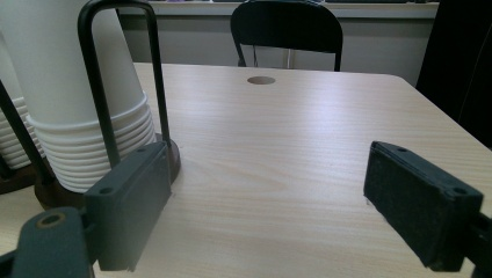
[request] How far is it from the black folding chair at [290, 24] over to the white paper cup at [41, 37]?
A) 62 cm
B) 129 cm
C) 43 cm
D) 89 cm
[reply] D
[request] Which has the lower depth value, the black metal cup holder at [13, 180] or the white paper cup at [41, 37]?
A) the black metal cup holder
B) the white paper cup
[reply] B
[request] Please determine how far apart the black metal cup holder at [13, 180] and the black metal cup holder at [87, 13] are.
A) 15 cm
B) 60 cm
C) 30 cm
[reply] A
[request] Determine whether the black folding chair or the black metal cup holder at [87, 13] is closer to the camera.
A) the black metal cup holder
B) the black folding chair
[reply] A
